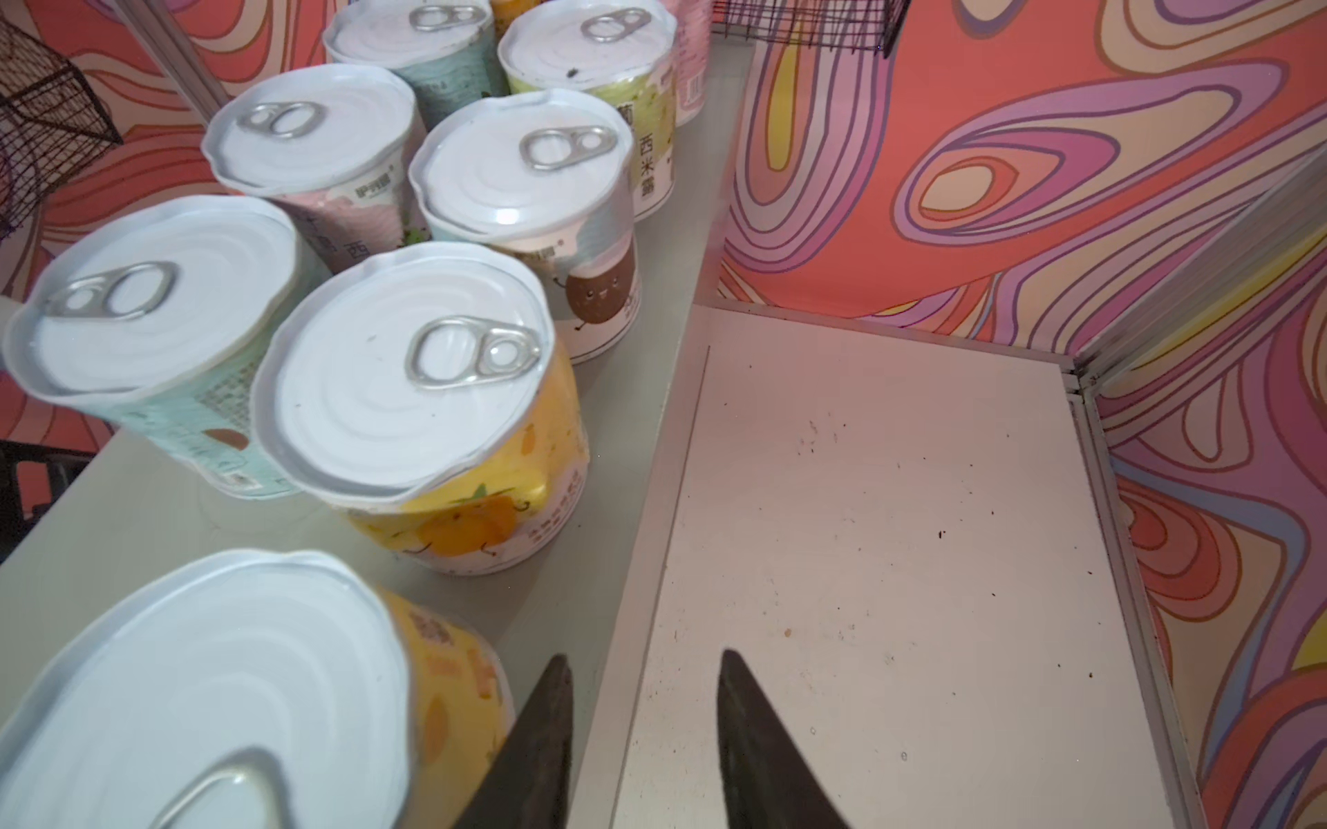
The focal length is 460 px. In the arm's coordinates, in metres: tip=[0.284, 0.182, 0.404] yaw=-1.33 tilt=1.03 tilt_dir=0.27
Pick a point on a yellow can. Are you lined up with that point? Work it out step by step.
Yellow can: at (417, 407)
Going straight down, the gripper lands at: (652, 714)
Offset right in the picture ≈ -0.051 m
Offset up in the picture ≈ 0.054 m
Picture right, in the arm's axes = (cos(yaw), sin(yaw)) = (cos(-1.33), sin(-1.33)) = (0.238, -0.971)
Picture up, in the arm's axes = (-sin(yaw), cos(yaw)) = (0.971, 0.238)
Move = offset right * picture right + offset up * picture up = -0.051 * (0.238, -0.971) + 0.054 * (0.971, 0.238) = (0.040, 0.062) m
Target = tip + move = (0.284, 0.182) + (0.040, 0.062) = (0.324, 0.244) m
Length of the move = sqrt(0.040^2 + 0.062^2) = 0.074 m
Lined up (within 0.02 m)? 0.074 >= 0.02, so no
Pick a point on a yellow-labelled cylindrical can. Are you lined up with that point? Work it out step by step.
Yellow-labelled cylindrical can: at (265, 678)
Going straight down, the gripper lands at: (652, 714)
Offset right in the picture ≈ -0.065 m
Offset up in the picture ≈ -0.001 m
Picture right, in the arm's axes = (cos(yaw), sin(yaw)) = (cos(-1.33), sin(-1.33)) = (0.238, -0.971)
Picture up, in the arm's axes = (-sin(yaw), cos(yaw)) = (0.971, 0.238)
Move = offset right * picture right + offset up * picture up = -0.065 * (0.238, -0.971) + (-0.001) * (0.971, 0.238) = (-0.016, 0.063) m
Target = tip + move = (0.284, 0.182) + (-0.016, 0.063) = (0.268, 0.245) m
Length of the move = sqrt((-0.016)^2 + 0.063^2) = 0.065 m
Lined up (within 0.02 m)? 0.065 >= 0.02, so no
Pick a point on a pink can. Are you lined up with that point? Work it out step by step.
Pink can: at (315, 142)
Going straight down, the gripper lands at: (652, 714)
Offset right in the picture ≈ -0.114 m
Offset up in the picture ≈ 0.162 m
Picture right, in the arm's axes = (cos(yaw), sin(yaw)) = (cos(-1.33), sin(-1.33)) = (0.238, -0.971)
Picture up, in the arm's axes = (-sin(yaw), cos(yaw)) = (0.971, 0.238)
Move = offset right * picture right + offset up * picture up = -0.114 * (0.238, -0.971) + 0.162 * (0.971, 0.238) = (0.130, 0.149) m
Target = tip + move = (0.284, 0.182) + (0.130, 0.149) = (0.414, 0.331) m
Length of the move = sqrt(0.130^2 + 0.149^2) = 0.198 m
Lined up (within 0.02 m)? 0.198 >= 0.02, so no
